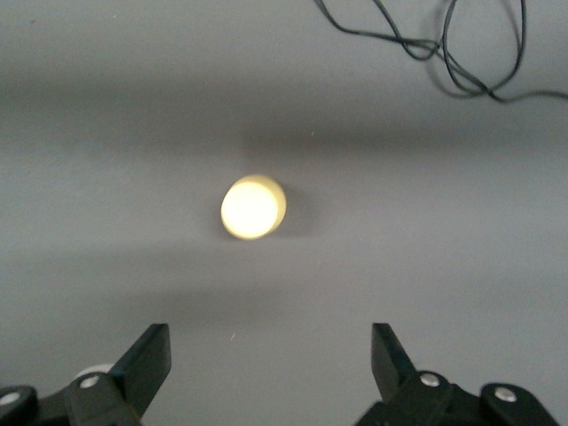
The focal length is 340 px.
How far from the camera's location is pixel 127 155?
16.96 inches

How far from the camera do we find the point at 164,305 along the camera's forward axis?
1.477 feet

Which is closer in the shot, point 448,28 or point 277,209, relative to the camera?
point 277,209

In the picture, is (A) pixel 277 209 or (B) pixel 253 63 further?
(B) pixel 253 63

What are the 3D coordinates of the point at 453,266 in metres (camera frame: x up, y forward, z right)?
(-0.070, 0.455, 0.222)

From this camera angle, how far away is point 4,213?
17.07 inches

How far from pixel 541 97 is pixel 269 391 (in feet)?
1.73

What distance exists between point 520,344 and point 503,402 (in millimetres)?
477

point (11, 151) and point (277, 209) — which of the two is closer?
point (277, 209)

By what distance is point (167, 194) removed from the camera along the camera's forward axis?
43.7cm

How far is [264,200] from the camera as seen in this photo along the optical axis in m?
0.35

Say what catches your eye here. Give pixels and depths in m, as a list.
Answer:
- yellow cup [252, 207]: 0.351 m

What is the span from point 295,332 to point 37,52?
1.565 feet

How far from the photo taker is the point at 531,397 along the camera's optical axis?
94 millimetres

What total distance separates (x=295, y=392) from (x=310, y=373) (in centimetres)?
3.5

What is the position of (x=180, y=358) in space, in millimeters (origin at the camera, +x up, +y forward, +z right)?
(-194, 457, -142)

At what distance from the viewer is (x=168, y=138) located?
1.411ft

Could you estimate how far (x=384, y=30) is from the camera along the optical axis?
1.393 feet
